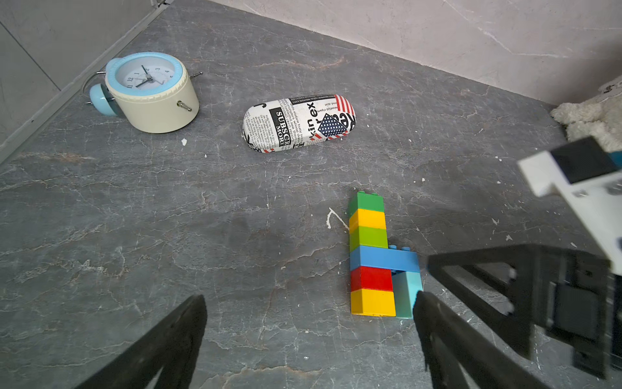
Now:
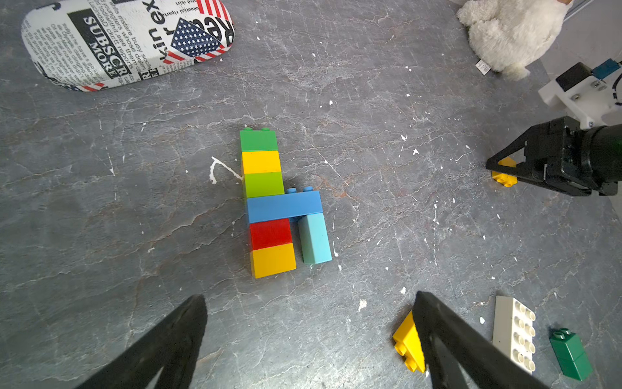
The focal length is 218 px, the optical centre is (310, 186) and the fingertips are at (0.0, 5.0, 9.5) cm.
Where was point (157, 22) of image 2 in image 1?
[313, 115]
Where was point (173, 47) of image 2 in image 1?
[319, 131]
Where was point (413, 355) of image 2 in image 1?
out of view
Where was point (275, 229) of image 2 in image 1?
[380, 276]
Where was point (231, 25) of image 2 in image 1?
[355, 118]
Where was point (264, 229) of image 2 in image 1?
[371, 273]
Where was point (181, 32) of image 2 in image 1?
[325, 121]
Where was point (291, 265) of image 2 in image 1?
[391, 312]
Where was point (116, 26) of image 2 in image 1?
[291, 117]
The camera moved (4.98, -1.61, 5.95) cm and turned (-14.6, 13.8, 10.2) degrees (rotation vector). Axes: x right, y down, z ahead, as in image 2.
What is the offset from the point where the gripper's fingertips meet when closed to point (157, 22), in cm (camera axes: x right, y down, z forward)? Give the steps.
In image 1: (313, 115)
Lens distortion: small
Corrected for the turn = (313, 115) rotated by (14.6, -13.8, -10.2) degrees = (236, 48)
Disparity in x = 236 - 157 = 79 px
Pixels from centre = 236 - 310 = -74 px
Depth = (focal length * move right - pixels from centre * move ahead) / disparity = (218 * 4.98 - (-74) * 5.95) / 79 = (1085.64 - (-440.3)) / 79 = 1525.94 / 79 = 19.3 cm
Right of the camera ~ -13.6 cm
Down from the camera ~ -13.6 cm
From the fingertips = (right, down, depth) - fingertips = (-13.6, -13.6, 19.3) - (0.0, 5.0, 9.5) = (-13.6, -18.6, 9.8) cm
Between the fingers? no
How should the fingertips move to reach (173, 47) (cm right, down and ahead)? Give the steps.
In image 1: (319, 131)
Lens distortion: small
Corrected for the turn = (319, 131) rotated by (14.6, -13.8, -10.2) degrees = (247, 68)
Disparity in x = 247 - 173 = 74 px
Pixels from centre = 247 - 310 = -63 px
Depth = (focal length * move right - pixels from centre * move ahead) / disparity = (218 * 4.98 - (-63) * 5.95) / 74 = (1085.64 - (-374.85)) / 74 = 1460.49 / 74 = 19.7 cm
Right of the camera ~ -12.4 cm
Down from the camera ~ -11.8 cm
From the fingertips = (right, down, depth) - fingertips = (-12.4, -11.8, 19.7) - (0.0, 5.0, 9.5) = (-12.4, -16.8, 10.2) cm
Between the fingers? no
